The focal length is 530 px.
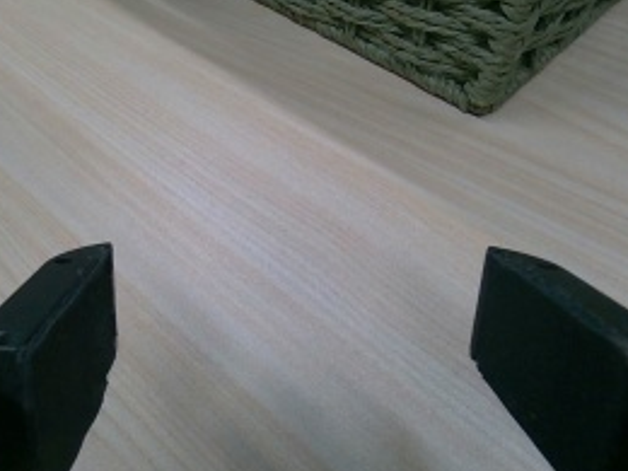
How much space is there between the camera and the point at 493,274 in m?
0.10

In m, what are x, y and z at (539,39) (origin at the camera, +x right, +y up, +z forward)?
(0.075, 0.066, 0.188)

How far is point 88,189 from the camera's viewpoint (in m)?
0.17

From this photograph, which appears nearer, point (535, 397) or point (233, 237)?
point (535, 397)

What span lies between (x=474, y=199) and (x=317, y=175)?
49 mm

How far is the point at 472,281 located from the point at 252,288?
0.06 meters

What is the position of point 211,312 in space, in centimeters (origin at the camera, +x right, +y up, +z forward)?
(-2.9, -2.1, 14.3)

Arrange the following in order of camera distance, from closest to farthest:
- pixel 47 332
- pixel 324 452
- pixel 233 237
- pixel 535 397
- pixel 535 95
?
pixel 47 332
pixel 535 397
pixel 324 452
pixel 233 237
pixel 535 95

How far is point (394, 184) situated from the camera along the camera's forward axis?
173 mm

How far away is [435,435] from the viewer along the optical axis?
0.421ft

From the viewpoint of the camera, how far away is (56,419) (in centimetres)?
6.8

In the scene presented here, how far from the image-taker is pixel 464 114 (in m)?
0.19

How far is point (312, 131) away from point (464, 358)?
90 mm

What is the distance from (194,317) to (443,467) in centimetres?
7.1

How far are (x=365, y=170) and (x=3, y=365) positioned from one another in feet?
0.44

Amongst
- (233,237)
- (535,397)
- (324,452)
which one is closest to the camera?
(535,397)

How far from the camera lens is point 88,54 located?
0.21 m

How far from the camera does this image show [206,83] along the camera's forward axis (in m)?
0.20

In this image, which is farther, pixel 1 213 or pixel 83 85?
pixel 83 85

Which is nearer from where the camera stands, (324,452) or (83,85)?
(324,452)

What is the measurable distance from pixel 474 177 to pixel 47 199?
0.14 metres

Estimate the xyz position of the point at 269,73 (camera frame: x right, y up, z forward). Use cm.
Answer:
(-1.8, 6.3, 20.3)

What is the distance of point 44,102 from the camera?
0.621 ft
